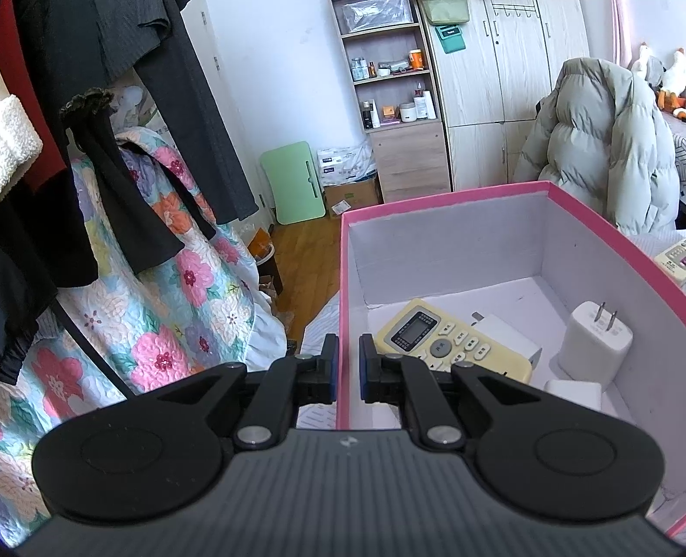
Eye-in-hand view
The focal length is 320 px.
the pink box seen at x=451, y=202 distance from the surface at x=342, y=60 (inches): 77.9
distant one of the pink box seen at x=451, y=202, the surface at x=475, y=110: surface at x=475, y=110
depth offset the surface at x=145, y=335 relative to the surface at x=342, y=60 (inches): -45.6
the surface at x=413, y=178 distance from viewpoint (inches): 75.3
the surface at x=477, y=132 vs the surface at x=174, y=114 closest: surface at x=174, y=114
